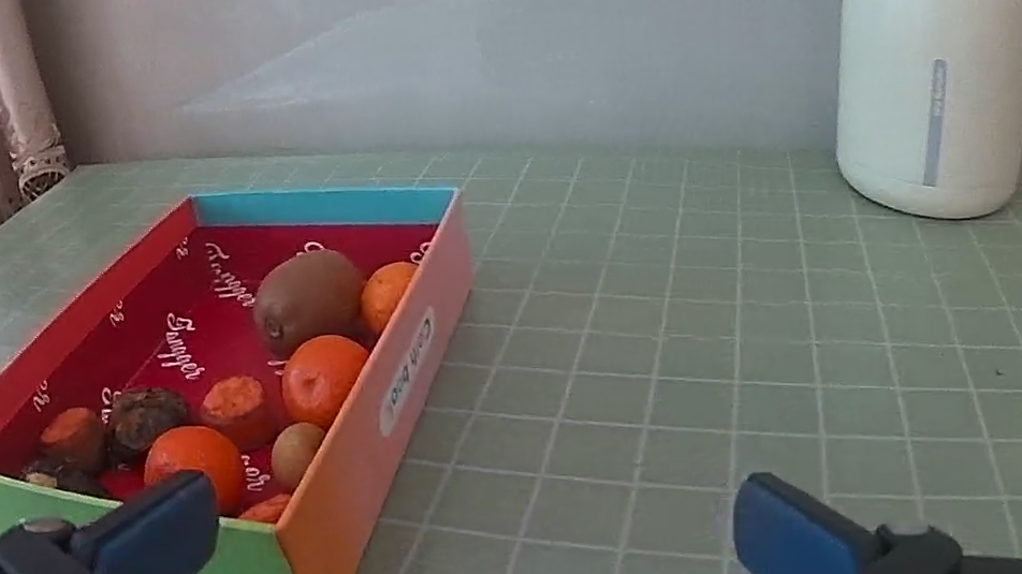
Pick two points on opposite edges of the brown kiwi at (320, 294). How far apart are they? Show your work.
Real size: about 5.4 cm
Endpoints: (254, 320), (362, 279)
Size in pixels = sqrt((362 - 254)^2 + (320 - 279)^2) = 116 px
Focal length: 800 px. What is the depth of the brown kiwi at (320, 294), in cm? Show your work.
Depth = focal length * real size / size in pixels = 800 * 5.4 / 116 = 37.2 cm
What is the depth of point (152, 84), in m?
0.689
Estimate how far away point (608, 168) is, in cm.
52.9
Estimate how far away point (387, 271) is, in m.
0.369
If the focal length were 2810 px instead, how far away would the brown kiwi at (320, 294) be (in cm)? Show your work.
Depth = focal length * real size / size in pixels = 2810 * 5.4 / 116 = 130.8 cm
